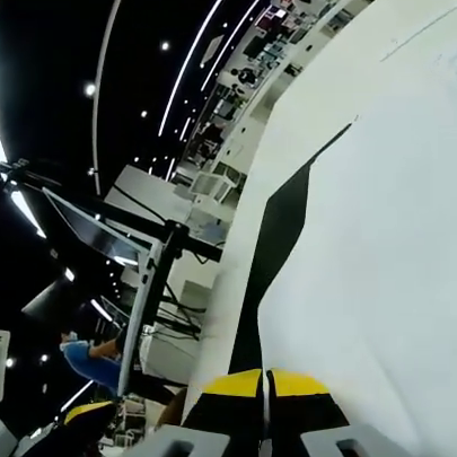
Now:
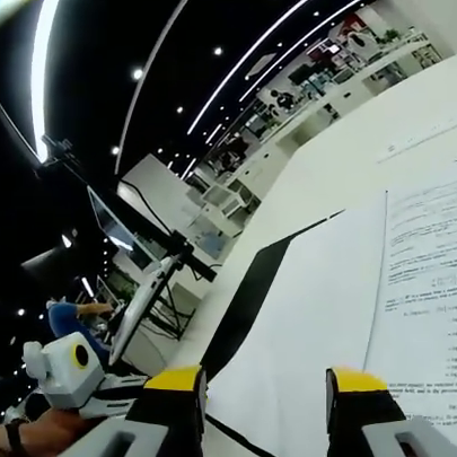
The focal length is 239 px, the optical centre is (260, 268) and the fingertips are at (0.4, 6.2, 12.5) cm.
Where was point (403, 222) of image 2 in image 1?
out of view
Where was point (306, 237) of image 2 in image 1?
[331, 152]
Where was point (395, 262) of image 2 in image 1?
out of view
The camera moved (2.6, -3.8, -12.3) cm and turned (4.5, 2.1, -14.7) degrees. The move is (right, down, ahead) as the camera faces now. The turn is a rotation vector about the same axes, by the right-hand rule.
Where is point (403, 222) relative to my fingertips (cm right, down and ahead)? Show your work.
In image 1: out of view, so can't triangulate
Depth ≈ 20.4 cm
Right of the camera ≈ 14.2 cm
Down from the camera ≈ -4.5 cm
Offset = (right, down, depth) − fingertips = (14.2, -4.5, 20.4) − (0.4, 6.2, 12.5) = (13.8, -10.7, 7.9) cm
Between the fingers? no
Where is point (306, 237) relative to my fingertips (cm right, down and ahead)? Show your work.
In image 1: (331, 152)
Lens distortion: too large to triangulate
Depth ≈ 36.1 cm
Right of the camera ≈ 7.1 cm
Down from the camera ≈ -4.7 cm
Offset = (right, down, depth) − fingertips = (7.1, -4.7, 36.1) − (0.4, 6.2, 12.5) = (6.7, -10.9, 23.6) cm
Between the fingers? no
